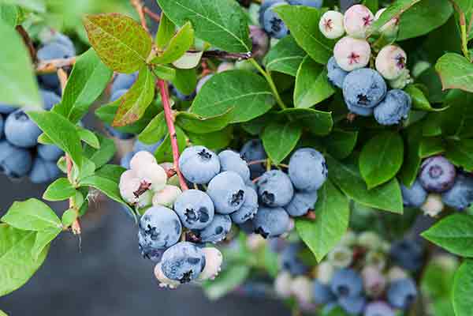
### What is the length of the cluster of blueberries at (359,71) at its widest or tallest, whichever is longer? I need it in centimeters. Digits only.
4.7

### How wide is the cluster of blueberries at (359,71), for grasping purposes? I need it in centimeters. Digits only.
2.9

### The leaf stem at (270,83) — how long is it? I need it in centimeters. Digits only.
2.3

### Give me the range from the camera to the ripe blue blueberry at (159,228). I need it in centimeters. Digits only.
31.1

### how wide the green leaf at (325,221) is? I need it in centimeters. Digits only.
2.0

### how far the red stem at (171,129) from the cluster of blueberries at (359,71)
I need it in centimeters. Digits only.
7.3

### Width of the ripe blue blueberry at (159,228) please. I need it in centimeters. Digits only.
1.4

